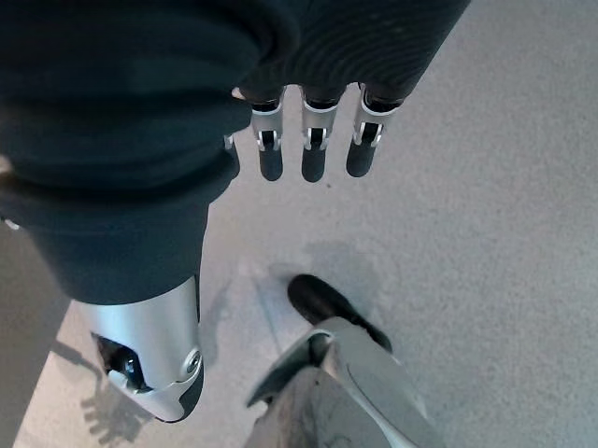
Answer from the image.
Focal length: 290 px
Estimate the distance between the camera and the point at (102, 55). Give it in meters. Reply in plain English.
Somewhere near 0.046 m.
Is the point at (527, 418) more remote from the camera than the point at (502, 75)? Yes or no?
No.
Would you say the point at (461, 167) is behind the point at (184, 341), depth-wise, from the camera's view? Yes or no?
Yes.
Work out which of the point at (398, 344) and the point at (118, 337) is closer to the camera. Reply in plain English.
Looks like the point at (118, 337).
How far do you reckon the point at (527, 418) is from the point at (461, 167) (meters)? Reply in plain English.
Best guess: 0.406 m.
